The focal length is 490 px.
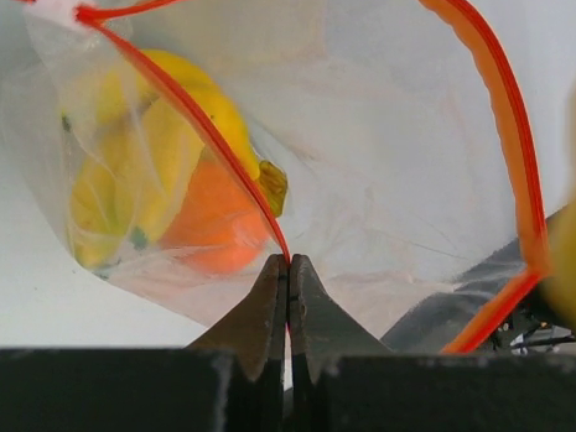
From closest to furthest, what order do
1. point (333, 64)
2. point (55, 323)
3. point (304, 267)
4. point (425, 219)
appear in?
point (304, 267) < point (55, 323) < point (333, 64) < point (425, 219)

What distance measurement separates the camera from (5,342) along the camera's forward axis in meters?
0.307

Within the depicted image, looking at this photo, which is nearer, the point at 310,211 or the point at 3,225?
the point at 3,225

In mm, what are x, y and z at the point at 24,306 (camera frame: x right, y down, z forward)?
(-169, 58, 311)

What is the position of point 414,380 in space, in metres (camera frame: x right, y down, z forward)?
(0.009, 0.011, 0.034)

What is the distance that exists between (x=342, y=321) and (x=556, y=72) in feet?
2.194

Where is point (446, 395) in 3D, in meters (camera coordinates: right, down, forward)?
(0.011, 0.012, 0.033)

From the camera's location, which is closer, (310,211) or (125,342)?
(125,342)

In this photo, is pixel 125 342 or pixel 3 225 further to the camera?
pixel 125 342

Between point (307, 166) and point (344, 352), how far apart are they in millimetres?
372

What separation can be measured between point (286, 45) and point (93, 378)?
1.348 feet

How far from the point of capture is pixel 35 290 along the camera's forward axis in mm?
313

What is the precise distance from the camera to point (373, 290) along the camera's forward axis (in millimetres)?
512

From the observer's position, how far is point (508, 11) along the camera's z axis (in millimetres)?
555

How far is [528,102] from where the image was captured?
599 mm

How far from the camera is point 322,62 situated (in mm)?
439

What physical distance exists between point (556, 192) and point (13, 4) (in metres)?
0.665

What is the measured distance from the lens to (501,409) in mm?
32

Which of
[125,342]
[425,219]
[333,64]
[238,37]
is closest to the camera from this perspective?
[125,342]

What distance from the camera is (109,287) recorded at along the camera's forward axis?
33.9 centimetres

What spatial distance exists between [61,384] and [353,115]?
0.459 meters

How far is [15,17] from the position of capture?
288 millimetres

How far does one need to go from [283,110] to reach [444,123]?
220 millimetres
